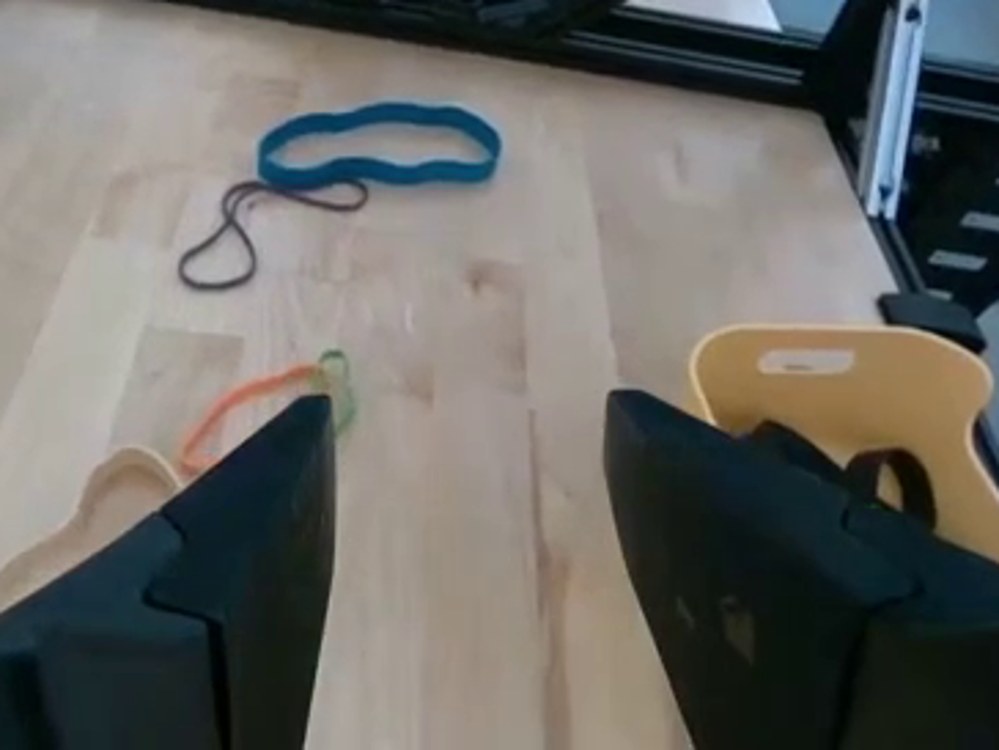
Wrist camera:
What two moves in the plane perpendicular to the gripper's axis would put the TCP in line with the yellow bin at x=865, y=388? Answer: Right by 8.1 inches, down by 5.2 inches.
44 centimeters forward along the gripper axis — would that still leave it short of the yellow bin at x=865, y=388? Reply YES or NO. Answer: NO.
